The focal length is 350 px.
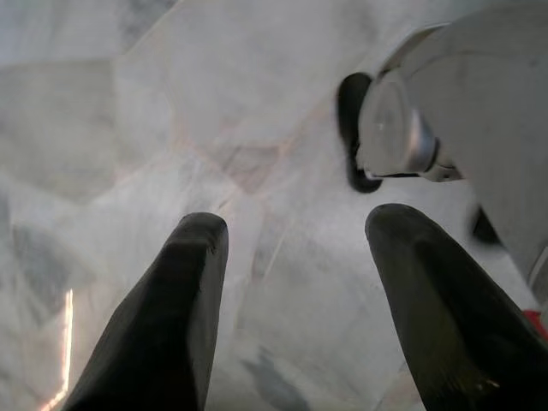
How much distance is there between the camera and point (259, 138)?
608 millimetres

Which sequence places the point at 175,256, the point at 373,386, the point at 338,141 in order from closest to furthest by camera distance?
the point at 175,256
the point at 338,141
the point at 373,386

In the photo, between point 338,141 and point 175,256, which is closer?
point 175,256

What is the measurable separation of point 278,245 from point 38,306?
543 millimetres

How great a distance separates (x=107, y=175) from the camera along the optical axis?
658mm

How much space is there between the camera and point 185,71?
595mm

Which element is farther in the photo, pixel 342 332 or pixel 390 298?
pixel 342 332

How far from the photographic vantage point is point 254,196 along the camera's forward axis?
0.63 metres

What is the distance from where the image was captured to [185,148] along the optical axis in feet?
2.05

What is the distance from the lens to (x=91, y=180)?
0.67 metres

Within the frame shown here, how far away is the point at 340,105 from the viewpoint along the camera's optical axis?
574mm

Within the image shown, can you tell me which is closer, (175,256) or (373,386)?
(175,256)

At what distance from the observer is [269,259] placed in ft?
2.18

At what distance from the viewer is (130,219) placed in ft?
2.19

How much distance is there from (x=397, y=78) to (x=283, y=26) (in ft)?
1.30

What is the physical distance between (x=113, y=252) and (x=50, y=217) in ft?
0.51

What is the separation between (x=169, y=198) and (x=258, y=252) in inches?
7.79

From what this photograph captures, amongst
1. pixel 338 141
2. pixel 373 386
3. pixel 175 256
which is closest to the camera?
pixel 175 256

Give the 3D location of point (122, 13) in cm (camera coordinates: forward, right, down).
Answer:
(58.5, -26.7, -32.7)

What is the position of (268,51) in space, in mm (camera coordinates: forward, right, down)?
(575, -18, -255)

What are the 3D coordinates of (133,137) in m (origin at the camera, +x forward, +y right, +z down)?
(0.633, -0.268, -0.124)

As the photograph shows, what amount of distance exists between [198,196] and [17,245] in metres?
0.42

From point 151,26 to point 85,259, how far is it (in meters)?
0.47
